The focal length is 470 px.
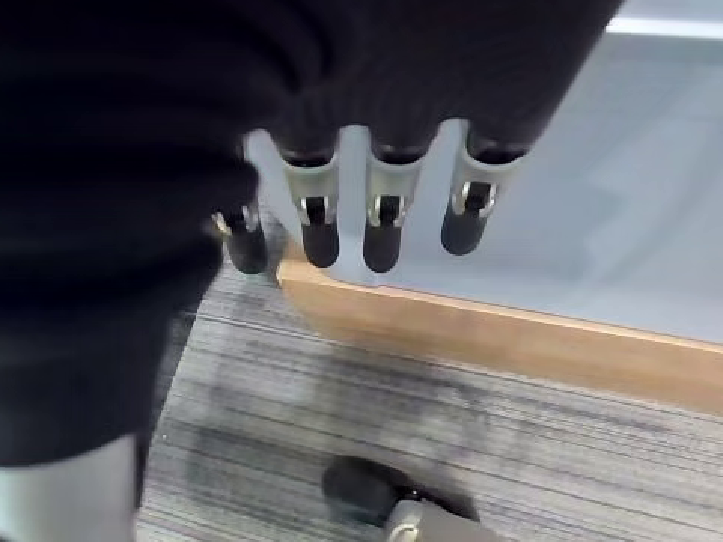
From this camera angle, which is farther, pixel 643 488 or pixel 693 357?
pixel 643 488

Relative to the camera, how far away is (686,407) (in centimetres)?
61.8

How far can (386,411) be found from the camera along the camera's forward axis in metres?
0.613

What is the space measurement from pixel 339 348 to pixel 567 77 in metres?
0.571

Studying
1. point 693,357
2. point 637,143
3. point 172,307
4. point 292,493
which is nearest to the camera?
point 172,307

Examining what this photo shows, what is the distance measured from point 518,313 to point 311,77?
14.19 inches

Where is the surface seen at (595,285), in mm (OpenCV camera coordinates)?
(151, 11, 324)

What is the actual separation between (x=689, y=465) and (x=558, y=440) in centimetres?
15.1

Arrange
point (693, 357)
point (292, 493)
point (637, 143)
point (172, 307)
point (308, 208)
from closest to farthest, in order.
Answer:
point (172, 307)
point (308, 208)
point (637, 143)
point (693, 357)
point (292, 493)

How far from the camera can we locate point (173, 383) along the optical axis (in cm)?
63.0

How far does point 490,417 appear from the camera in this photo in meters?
0.630

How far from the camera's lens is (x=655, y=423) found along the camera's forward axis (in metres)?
0.619

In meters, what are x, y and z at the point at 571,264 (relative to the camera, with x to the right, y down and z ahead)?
(0.125, -0.003, 0.299)

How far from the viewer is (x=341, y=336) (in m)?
0.616

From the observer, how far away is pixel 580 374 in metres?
0.578

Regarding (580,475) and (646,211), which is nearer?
(646,211)

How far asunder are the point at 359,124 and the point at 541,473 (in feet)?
2.017

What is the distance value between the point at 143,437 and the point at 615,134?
19.1 centimetres

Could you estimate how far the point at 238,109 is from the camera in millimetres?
62

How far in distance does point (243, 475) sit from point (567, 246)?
0.477 meters

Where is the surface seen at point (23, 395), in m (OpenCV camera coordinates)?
(-0.036, 0.013, 0.046)

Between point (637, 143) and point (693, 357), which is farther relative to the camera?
point (693, 357)

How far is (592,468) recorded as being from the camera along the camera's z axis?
1.965 ft
